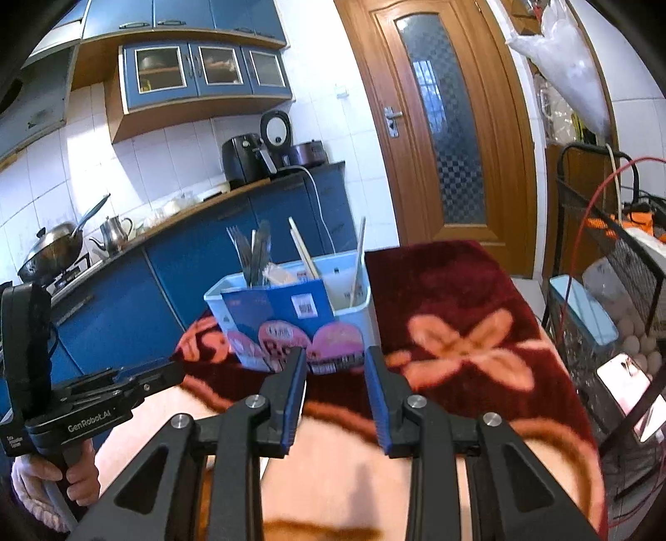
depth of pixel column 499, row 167 1007 mm
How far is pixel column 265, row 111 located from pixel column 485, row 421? 1941 mm
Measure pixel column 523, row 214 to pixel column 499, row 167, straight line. 287 mm
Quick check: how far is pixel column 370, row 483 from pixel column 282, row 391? 140 mm
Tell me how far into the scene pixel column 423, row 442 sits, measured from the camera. 60 mm
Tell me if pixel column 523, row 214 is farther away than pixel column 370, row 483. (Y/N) Y
